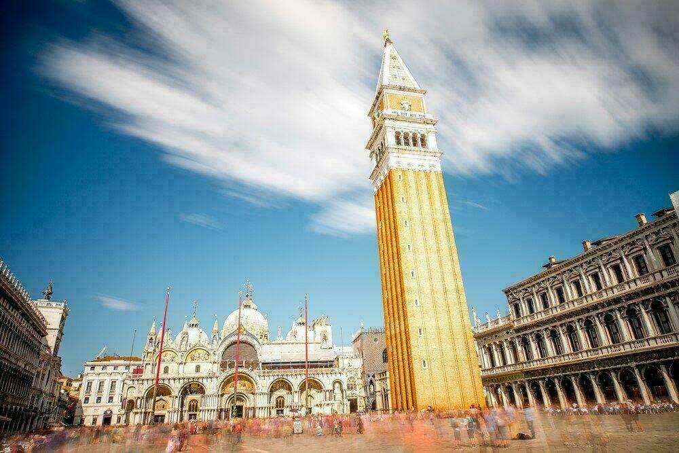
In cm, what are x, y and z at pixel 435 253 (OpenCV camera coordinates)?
(964, 273, 4091)

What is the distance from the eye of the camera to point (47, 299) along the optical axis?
195 feet

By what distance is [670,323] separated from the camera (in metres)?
24.8

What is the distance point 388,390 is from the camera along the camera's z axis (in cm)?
5600

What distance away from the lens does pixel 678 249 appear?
82.4 feet

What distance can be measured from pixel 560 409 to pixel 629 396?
4.84 meters

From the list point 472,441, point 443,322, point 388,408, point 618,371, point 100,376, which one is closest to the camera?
point 472,441

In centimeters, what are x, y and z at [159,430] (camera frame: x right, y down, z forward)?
(-1249, 1416, 2823)

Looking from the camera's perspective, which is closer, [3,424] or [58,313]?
[3,424]

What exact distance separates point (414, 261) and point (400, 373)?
10475 millimetres

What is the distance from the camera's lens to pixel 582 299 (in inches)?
1222

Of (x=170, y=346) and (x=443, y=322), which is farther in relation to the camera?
(x=170, y=346)

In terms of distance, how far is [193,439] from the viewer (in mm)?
24484

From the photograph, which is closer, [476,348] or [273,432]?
[273,432]

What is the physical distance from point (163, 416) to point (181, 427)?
3535 centimetres

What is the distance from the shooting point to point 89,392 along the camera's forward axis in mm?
67312

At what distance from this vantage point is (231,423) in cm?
2759

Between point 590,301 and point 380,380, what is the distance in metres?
35.0

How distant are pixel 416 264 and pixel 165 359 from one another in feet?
135

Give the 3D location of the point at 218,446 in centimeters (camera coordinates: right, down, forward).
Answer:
(-635, 1152, 2134)

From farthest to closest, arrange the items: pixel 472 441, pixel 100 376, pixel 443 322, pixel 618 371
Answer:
pixel 100 376 > pixel 443 322 > pixel 618 371 > pixel 472 441

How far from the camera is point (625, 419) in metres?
16.3

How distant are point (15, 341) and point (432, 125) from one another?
45.9 meters
